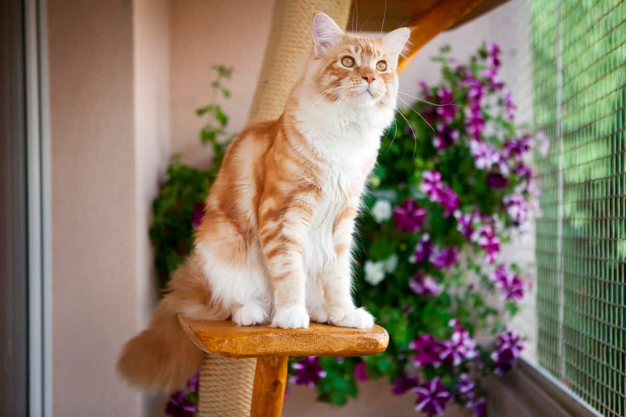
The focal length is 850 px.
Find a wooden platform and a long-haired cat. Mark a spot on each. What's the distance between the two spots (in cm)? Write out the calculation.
Wooden platform: at (284, 340), depth ≈ 107.5 cm
Long-haired cat: at (284, 210), depth ≈ 114.5 cm
Difference across the image ≈ 16.5 cm
Depth difference = 114.5 − 107.5 = 7.0 cm
Total distance = √(difference across the image² + depth difference²) = √(16.5² + 7.0²) = 17.9 cm
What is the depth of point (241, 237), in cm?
119.5
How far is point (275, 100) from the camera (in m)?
1.507
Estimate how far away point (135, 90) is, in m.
1.701
